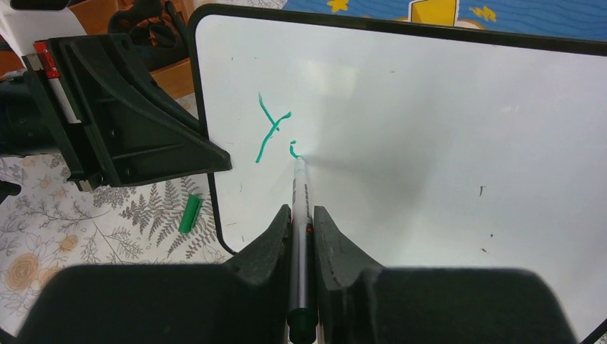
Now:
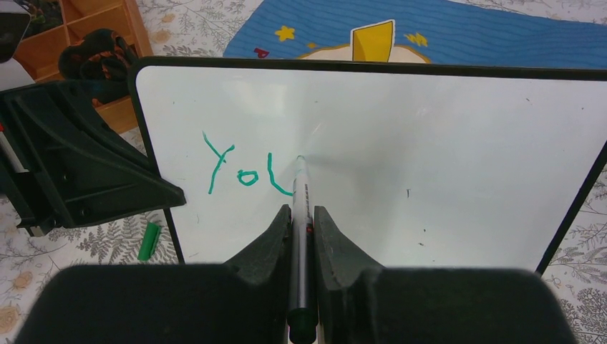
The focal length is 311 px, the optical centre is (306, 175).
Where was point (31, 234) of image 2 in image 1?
[80, 189]
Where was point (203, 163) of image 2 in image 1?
[255, 129]
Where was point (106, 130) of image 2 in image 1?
[155, 91]
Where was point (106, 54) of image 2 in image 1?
[154, 19]
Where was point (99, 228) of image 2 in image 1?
[140, 196]
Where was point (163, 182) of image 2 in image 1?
[210, 144]
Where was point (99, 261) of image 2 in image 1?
[141, 231]
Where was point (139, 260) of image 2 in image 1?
[179, 232]
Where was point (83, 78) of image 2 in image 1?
[131, 44]
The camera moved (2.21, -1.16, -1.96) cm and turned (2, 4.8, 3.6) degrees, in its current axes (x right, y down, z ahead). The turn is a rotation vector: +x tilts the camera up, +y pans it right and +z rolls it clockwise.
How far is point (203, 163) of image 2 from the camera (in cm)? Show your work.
In image 1: (255, 129)
Lens distortion: small
Without the rotation = (255, 129) rotated by (-2, -4.8, -3.6) degrees = (226, 143)
Disparity in x = 226 - 203 = 23 px
Pixels from centre = 226 - 306 = -80 px
Depth = (focal length * move right - pixels from centre * move ahead) / disparity = (311 * 2.21 - (-80) * (-1.96)) / 23 = (687.31 - 156.8) / 23 = 530.51 / 23 = 23.1 cm
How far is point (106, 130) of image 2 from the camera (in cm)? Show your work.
In image 1: (155, 91)
Lens distortion: small
Without the rotation = (155, 91) rotated by (-2, -4.8, -3.6) degrees = (118, 110)
Disparity in y = 110 - 130 = -20 px
Pixels from centre = 110 - 175 = -65 px
Depth = (focal length * move down - pixels from centre * move ahead) / disparity = (311 * (-1.16) - (-65) * (-1.96)) / (-20) = (-360.76 - 127.4) / (-20) = -488.16 / (-20) = 24.4 cm
